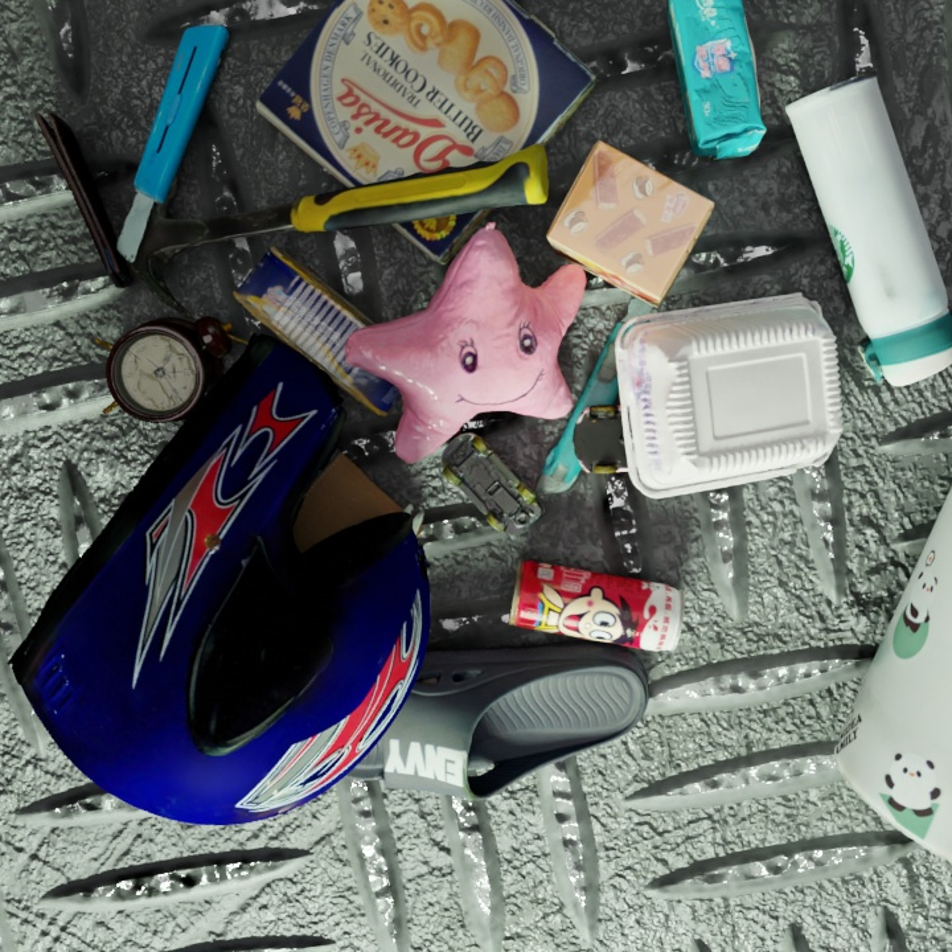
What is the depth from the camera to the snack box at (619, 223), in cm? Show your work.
Edges: (566, 193), (687, 259)
True span across the view ≈ 10.0 cm
Apparent span = √((687 − 566)² + (259 − 193)²) = 138 px
Focal length ≈ 1210 px
Depth = focal length × true span / apparent span = 1210 × 10.0 / 138 = 87.7 cm
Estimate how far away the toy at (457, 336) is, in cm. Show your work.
Edges: (376, 377), (583, 269)
True span across the view ≈ 16.8 cm
Apparent span = √((583 − 376)² + (377 − 269)²) = 233 px
Depth = focal length × true span / apparent span = 1210 × 16.8 / 233 = 87.2 cm
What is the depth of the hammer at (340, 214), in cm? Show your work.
Edges: (134, 269), (549, 193)
True span across the view ≈ 30.2 cm
Apparent span = √((549 − 134)² + (269 − 193)²) = 422 px
Depth = focal length × true span / apparent span = 1210 × 30.2 / 422 = 86.6 cm
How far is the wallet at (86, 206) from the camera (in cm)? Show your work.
Edges: (48, 111), (127, 286)
True span across the view ≈ 14.3 cm
Apparent span = √((127 − 48)² + (286 − 111)²) = 192 px
Depth = focal length × true span / apparent span = 1210 × 14.3 / 192 = 90.1 cm
